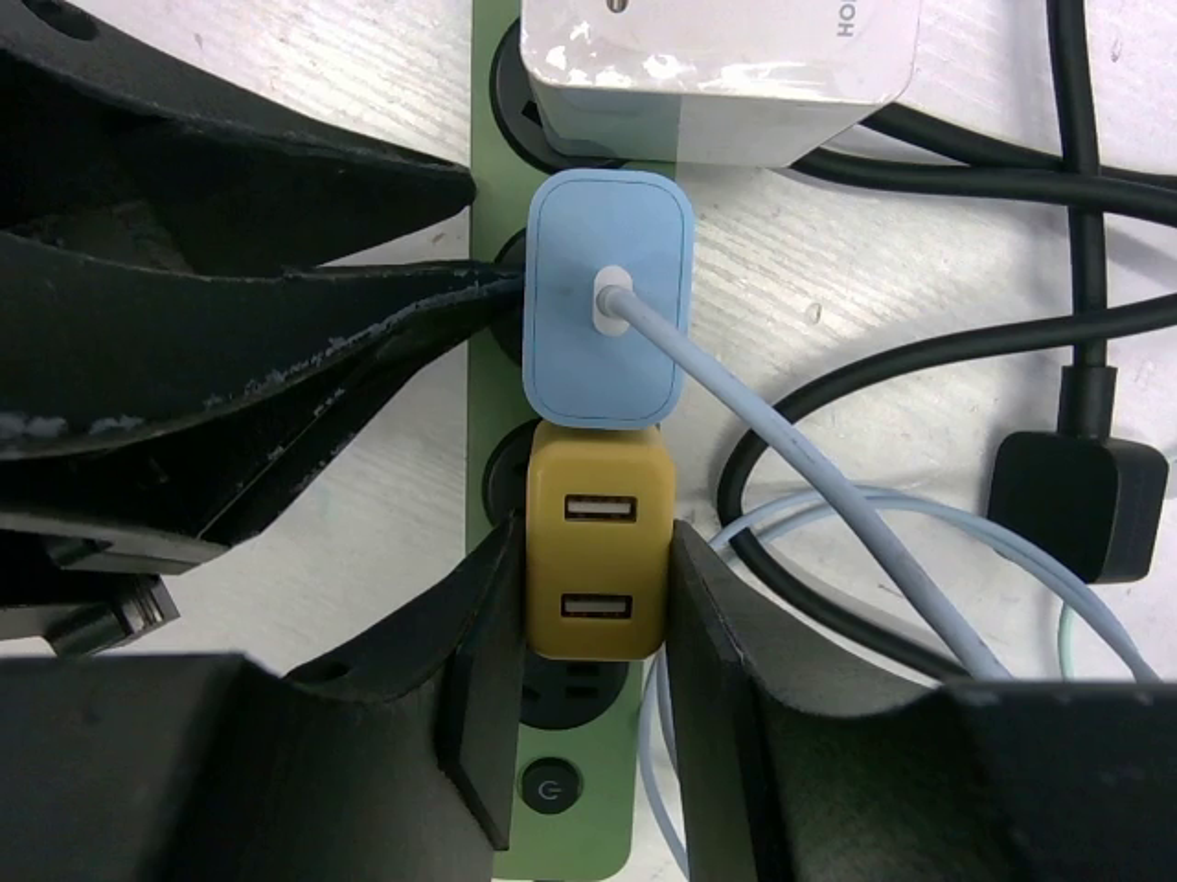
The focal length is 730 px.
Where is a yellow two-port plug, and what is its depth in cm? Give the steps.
Position in the image: (598, 486)
Opposite edges: (592, 658), (604, 432)
Size in the image = √((604 − 592)² + (658 − 432)²) = 226 px
Actual size ≈ 4.1 cm
Distance = focal length × actual size / size in the image = 730 × 4.1 / 226 = 13.2 cm
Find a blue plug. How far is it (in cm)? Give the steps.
Position in the image: (594, 375)
Opposite edges: (599, 427), (614, 172)
Size in the image = √((614 − 599)² + (427 − 172)²) = 255 px
Actual size ≈ 4.2 cm
Distance = focal length × actual size / size in the image = 730 × 4.2 / 255 = 12.0 cm
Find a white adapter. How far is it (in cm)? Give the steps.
Position in the image: (668, 81)
Opposite edges: (532, 83), (905, 83)
Size in the image = 905 − 532 = 373 px
Actual size ≈ 5.4 cm
Distance = focal length × actual size / size in the image = 730 × 5.4 / 373 = 10.6 cm
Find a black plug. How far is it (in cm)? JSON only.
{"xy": [1076, 491], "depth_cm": 17.5}
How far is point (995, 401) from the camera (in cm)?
19.4
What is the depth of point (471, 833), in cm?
8.3
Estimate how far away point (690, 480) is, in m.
0.200
